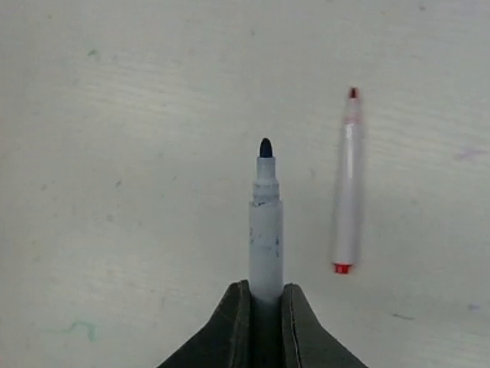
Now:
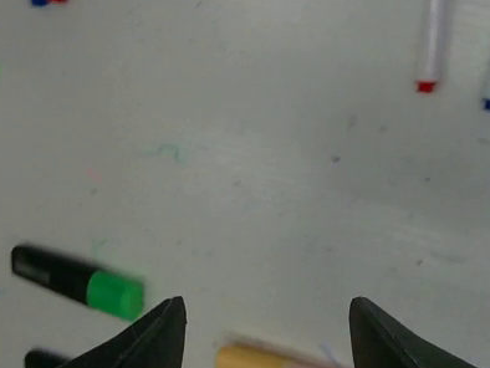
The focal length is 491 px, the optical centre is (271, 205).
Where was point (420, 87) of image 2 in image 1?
[337, 268]
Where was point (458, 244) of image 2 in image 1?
out of view
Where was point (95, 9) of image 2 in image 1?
[5, 182]
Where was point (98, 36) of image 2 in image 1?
[8, 209]
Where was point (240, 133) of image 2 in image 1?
[161, 310]
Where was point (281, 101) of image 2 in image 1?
[203, 278]
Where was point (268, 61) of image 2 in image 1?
[189, 240]
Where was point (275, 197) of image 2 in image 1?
out of view
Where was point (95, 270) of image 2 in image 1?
out of view
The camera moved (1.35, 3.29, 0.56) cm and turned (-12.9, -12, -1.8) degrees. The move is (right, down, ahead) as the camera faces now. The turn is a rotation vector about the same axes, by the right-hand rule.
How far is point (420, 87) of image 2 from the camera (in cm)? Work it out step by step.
Match in image 1: (337, 268)
Lens distortion: small
With the camera's turn undone = (337, 268) rotated by (12.9, 12, 1.8) degrees = (446, 161)
Parallax in y = 161 - 87 = 74 px
Pixels from centre = 161 - 205 = -44 px
Depth = (focal length · move down - pixels from centre · move ahead) / parallax = (491 · 3.29 - (-44) · 0.56) / 74 = (1615.39 - (-24.64)) / 74 = 1640.03 / 74 = 22.2 cm
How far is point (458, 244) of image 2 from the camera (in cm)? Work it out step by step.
Match in image 1: out of view, so can't triangulate
Depth by eye ≈ 23.5 cm
